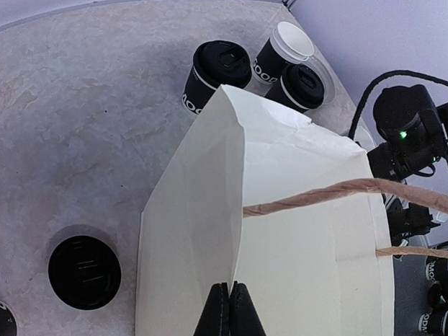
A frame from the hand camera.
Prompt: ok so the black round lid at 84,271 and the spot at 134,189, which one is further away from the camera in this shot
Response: The spot at 134,189

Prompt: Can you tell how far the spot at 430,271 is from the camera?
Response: 59.3 cm

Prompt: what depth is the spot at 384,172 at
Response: 28.9 cm

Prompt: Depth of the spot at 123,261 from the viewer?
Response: 30.4 cm

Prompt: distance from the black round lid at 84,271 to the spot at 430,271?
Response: 93.9 cm

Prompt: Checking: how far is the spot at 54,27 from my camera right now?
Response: 35.8 cm

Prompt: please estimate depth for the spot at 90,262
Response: 26.4 cm

